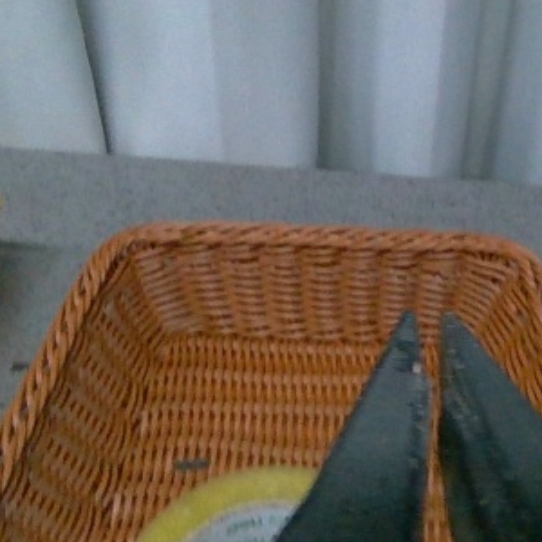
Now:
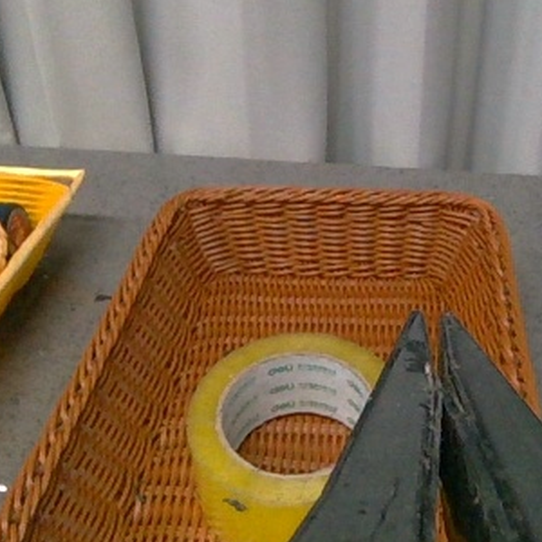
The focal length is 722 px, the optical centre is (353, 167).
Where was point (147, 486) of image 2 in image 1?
out of view
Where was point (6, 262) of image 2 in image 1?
out of view
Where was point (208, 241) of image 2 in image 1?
[160, 294]
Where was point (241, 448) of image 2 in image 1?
out of view
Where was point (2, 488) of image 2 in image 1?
out of view
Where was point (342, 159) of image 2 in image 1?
[337, 165]
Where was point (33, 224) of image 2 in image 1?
out of view
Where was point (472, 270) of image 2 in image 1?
[510, 346]
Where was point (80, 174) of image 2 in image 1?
out of view
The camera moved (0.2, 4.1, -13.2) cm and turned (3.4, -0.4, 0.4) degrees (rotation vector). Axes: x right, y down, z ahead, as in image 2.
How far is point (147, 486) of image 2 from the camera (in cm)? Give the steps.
Match in image 1: out of view, so can't triangulate
Depth by eye ≈ 38.1 cm
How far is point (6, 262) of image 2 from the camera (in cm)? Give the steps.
Match in image 1: out of view, so can't triangulate
Depth by eye ≈ 48.6 cm
